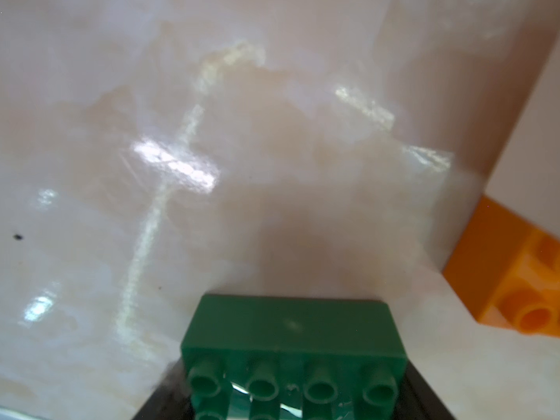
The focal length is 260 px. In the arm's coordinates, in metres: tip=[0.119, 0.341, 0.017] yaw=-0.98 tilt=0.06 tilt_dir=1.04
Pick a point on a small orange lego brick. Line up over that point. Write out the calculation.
Small orange lego brick: at (533, 285)
Going straight down, the gripper lands at: (288, 364)
Gap right in the image ≈ 0.056 m
Gap up in the image ≈ 0.046 m
Image right, in the arm's axes = (cos(yaw), sin(yaw)) = (cos(-0.98), sin(-0.98)) = (0.557, -0.830)
Image up, in the arm's axes = (-sin(yaw), cos(yaw)) = (0.830, 0.557)
Move = gap right · image right + gap up · image up = 0.056 · (0.557, -0.830) + 0.046 · (0.830, 0.557) = (0.069, -0.021) m
New position = tip + move = (0.119, 0.341) + (0.069, -0.021) = (0.188, 0.320) m
Length of the move = √(0.069² + (-0.021)²) = 0.072 m
Lined up before the move (within 0.02 m)? 0.072 ≥ 0.02, so no
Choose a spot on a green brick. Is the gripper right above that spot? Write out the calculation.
Green brick: at (269, 349)
Going straight down, the gripper lands at: (288, 364)
Gap right in the image ≈ -0.004 m
Gap up in the image ≈ 0.024 m
Image right, in the arm's axes = (cos(yaw), sin(yaw)) = (cos(-0.98), sin(-0.98)) = (0.557, -0.830)
Image up, in the arm's axes = (-sin(yaw), cos(yaw)) = (0.830, 0.557)
Move = gap right · image right + gap up · image up = -0.004 · (0.557, -0.830) + 0.024 · (0.830, 0.557) = (0.018, 0.017) m
New position = tip + move = (0.119, 0.341) + (0.018, 0.017) = (0.137, 0.358) m
Length of the move = √(0.018² + 0.017²) = 0.025 m
Lined up (within 0.02 m)? 0.025 ≥ 0.02, so no
